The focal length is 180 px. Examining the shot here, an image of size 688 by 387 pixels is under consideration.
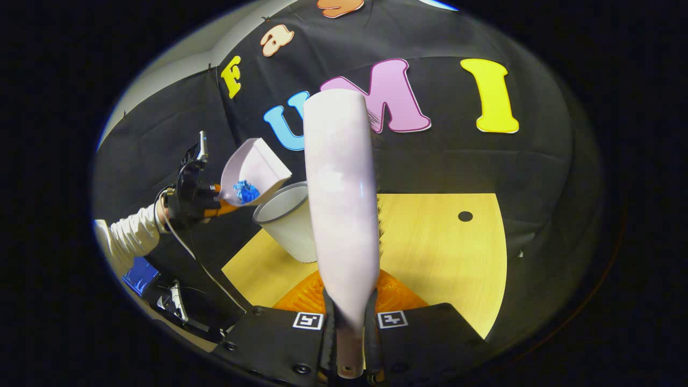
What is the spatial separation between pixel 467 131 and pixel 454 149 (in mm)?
86

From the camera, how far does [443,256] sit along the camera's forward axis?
347 mm

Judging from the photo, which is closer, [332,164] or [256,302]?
[332,164]

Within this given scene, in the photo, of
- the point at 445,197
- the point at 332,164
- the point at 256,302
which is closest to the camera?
the point at 332,164

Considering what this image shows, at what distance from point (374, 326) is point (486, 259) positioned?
39.6 cm

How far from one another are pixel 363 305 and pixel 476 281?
338mm

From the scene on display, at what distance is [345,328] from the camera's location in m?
0.09

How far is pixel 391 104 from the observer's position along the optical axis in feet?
1.46

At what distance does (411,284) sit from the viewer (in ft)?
1.05

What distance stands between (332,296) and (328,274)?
0.02 metres

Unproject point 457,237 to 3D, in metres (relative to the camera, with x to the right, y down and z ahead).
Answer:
(0.295, 0.119, 0.372)

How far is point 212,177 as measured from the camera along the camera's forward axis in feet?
2.79

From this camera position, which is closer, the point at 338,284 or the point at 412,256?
the point at 338,284

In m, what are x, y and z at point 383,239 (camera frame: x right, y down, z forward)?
(0.111, 0.138, 0.475)

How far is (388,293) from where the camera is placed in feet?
0.30

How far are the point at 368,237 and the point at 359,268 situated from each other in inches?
0.83

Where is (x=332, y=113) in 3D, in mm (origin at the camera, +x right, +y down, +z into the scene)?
(-6, -51, 82)

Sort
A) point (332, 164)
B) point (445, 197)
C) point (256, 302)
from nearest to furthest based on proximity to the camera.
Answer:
point (332, 164) < point (256, 302) < point (445, 197)

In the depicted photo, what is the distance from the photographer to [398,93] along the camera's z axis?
408 mm

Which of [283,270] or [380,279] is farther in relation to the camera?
[283,270]

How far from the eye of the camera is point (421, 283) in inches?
12.30

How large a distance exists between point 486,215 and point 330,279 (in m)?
0.52

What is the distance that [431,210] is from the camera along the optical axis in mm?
506
